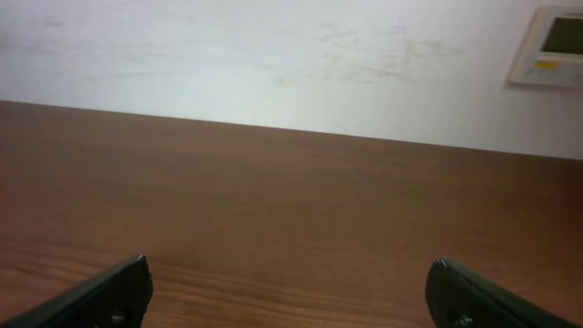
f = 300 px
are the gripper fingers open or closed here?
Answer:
open, holding nothing
If I drew a straight line from the small panel at pixel (549, 46) to pixel (505, 168), how long would it be in centimeters? Round it. Return JSON.
Answer:
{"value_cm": 22}
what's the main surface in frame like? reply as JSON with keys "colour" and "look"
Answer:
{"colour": "brown", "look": "wood"}
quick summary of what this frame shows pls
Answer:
A brown wood-look surface against a pale, scuffed wall, with a white wall-mounted device partly in view at the upper right and two dark gripper fingers at the bottom.
Estimate depth: the small panel at pixel (549, 46). Give it in centimeters. Round it. Return JSON.
Answer:
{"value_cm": 50}
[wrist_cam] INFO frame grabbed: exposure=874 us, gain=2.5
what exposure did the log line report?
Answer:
The log line reported an exposure of 874 us.
